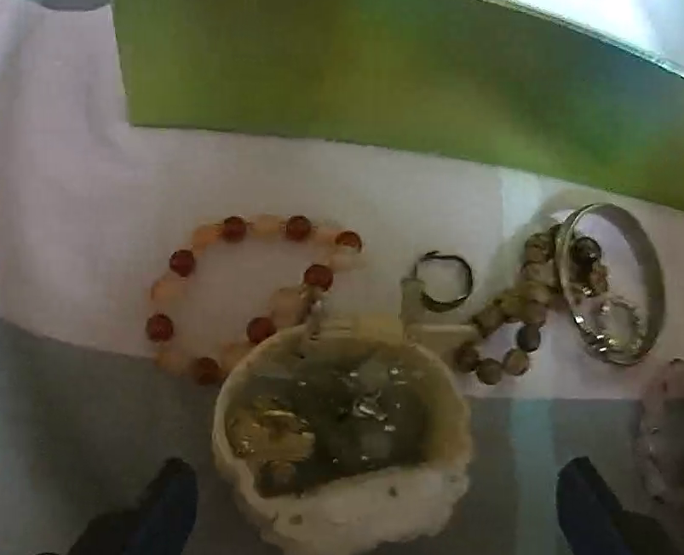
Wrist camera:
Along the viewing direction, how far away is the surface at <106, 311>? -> 5.4 inches.
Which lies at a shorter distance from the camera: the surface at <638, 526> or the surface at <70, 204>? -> The surface at <638, 526>.
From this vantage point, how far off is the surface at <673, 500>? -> 6.0 inches.
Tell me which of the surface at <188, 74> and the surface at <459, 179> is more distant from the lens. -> The surface at <459, 179>.
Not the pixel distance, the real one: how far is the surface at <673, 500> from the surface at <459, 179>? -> 5.7 inches.
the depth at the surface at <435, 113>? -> 6.2 inches.
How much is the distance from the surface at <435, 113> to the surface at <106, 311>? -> 4.5 inches.
